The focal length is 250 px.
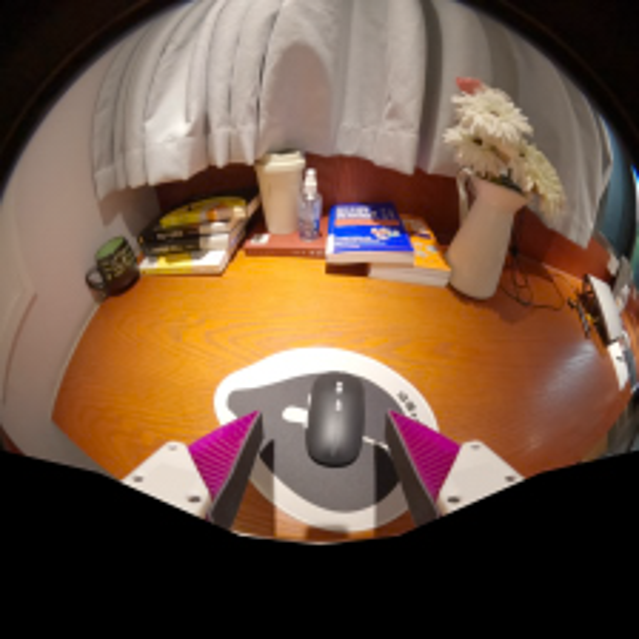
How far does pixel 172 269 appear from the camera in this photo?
1.377ft

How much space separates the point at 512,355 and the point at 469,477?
0.357 meters

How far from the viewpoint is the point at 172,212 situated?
1.453 feet

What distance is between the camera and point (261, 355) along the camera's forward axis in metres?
0.316

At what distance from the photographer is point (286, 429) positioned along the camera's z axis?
0.249 metres

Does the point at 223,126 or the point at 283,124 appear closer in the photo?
the point at 223,126

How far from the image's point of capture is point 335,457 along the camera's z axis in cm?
21.0

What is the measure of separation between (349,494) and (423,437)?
145 mm

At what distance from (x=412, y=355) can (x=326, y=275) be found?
201mm

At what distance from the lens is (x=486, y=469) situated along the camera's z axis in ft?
0.230

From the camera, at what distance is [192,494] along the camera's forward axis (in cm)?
6.3

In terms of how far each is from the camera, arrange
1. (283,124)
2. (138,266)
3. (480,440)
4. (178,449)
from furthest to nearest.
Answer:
(138,266) > (283,124) > (480,440) > (178,449)

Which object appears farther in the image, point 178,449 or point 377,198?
point 377,198

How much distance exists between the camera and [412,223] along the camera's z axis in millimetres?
500

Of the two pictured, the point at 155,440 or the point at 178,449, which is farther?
the point at 155,440

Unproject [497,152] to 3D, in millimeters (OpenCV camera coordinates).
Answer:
(244, -228, 210)

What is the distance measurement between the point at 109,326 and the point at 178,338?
181 mm

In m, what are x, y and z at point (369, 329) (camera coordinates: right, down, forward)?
(0.070, 0.015, 0.350)

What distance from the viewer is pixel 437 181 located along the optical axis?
465 millimetres

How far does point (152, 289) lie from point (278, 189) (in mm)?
305

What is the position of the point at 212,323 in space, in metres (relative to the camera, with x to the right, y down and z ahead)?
(-0.161, 0.007, 0.350)

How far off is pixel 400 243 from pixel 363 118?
0.270 meters

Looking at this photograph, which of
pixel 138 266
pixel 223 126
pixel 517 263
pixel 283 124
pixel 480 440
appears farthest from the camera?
pixel 517 263
